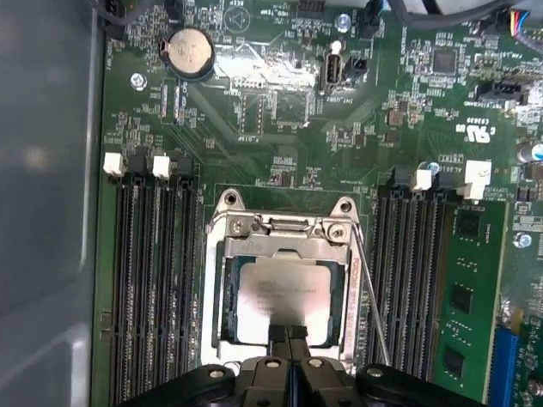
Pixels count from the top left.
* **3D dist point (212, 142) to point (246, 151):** 0.016 meters
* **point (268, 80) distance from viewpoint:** 0.163 meters
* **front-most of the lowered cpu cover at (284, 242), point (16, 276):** point (16, 276)
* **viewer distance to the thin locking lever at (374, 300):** 0.168 meters
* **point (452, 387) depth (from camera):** 0.155 meters
